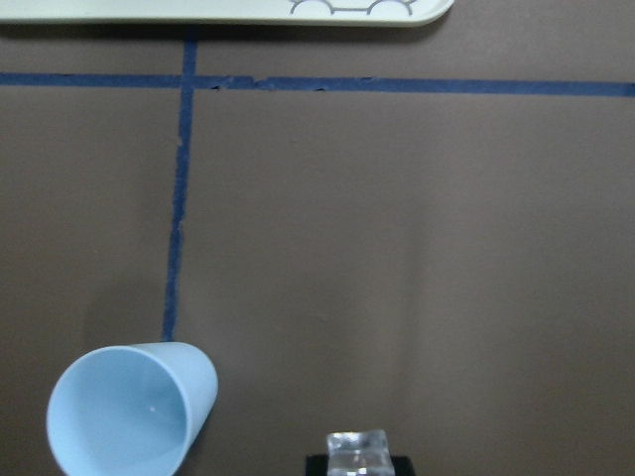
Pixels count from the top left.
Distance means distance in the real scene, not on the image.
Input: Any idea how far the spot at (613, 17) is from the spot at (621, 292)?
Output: around 18.5 cm
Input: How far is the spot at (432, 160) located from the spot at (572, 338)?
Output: around 14.8 cm
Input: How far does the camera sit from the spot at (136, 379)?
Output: around 30.7 cm
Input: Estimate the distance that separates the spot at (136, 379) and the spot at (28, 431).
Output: around 9.8 cm
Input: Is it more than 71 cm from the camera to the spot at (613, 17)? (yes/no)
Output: no
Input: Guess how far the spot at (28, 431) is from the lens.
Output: around 32.6 cm
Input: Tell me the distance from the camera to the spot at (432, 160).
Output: around 31.3 cm
